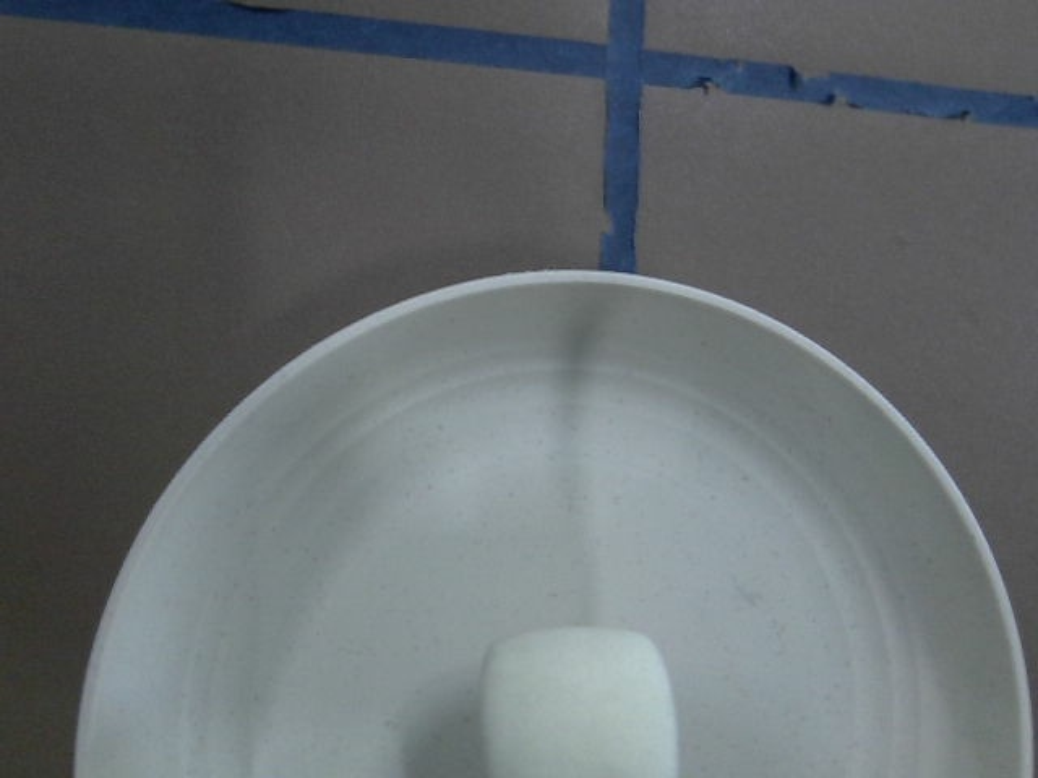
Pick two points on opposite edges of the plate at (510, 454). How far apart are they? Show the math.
Actual span ~ 17.7 cm
Edges: (146, 524), (975, 524)
Apparent span = 975 - 146 = 829 px
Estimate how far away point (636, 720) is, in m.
0.15
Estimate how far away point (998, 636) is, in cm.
17.1
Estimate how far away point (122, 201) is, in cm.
17.9
